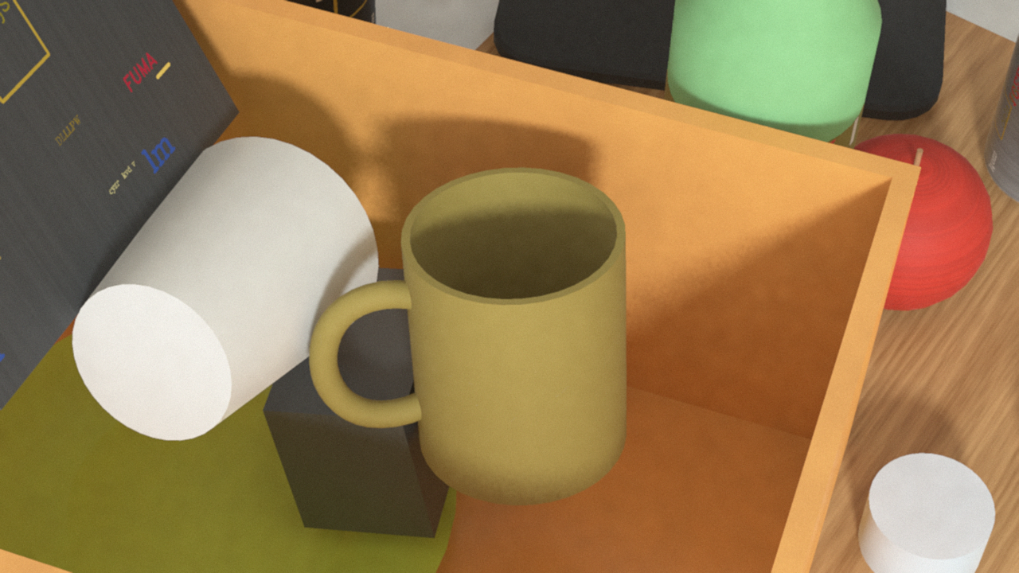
* **camera depth of the spot at [240, 134]:** 0.818 m
* **foreground pick, the mug seen at [497, 360] vs the cap seen at [926, 517]:** The mug
* **estimated depth of the spot at [215, 173]:** 0.709 m
* **the spot at [607, 456] camera depth:** 0.722 m
* **real distance the mug seen at [497, 360] to the spot at [106, 231]:** 0.141 m
* **distance from camera to the cup seen at [222, 287]:** 0.663 m
